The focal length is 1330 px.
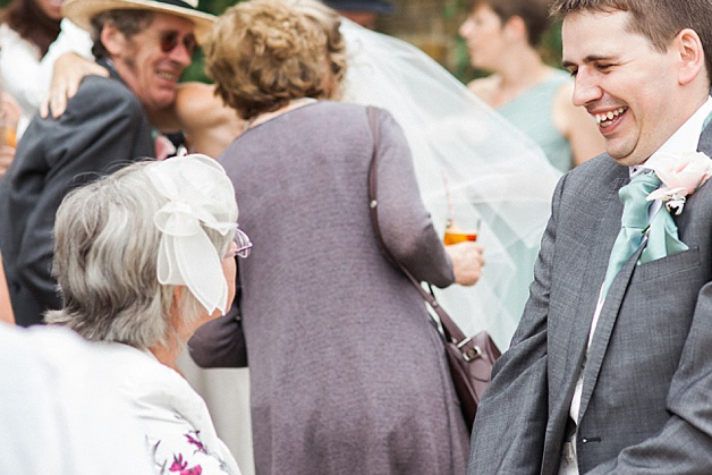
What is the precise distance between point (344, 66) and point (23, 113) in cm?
178

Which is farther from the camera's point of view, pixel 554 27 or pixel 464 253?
pixel 554 27

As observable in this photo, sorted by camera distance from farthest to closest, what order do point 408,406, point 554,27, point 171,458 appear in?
point 554,27
point 408,406
point 171,458

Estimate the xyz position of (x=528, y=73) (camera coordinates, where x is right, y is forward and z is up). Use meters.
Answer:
(0.70, 5.34, 0.66)

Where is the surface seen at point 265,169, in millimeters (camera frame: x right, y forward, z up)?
(-227, 3381, 172)

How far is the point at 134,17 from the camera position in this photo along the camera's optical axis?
165 inches

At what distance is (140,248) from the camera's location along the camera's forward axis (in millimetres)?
2265

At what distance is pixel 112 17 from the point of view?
4.20 meters

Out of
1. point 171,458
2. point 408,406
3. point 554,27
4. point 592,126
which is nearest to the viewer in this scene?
point 171,458

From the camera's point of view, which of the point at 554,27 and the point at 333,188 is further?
the point at 554,27

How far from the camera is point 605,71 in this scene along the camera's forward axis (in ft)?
7.93

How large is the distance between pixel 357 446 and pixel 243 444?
52.7 inches

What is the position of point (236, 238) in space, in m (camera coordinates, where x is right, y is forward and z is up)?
(-0.23, 2.62, 0.00)

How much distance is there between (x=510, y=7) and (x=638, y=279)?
10.6ft

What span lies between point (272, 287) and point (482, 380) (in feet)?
1.91

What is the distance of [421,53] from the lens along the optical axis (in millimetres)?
4576

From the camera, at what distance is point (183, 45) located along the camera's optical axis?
167 inches

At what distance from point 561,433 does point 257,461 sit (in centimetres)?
122

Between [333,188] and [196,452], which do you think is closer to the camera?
[196,452]

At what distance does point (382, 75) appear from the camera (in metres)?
4.39

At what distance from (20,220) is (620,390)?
2.26 m

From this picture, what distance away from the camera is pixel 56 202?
3.88 metres

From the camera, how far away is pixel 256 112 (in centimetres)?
354
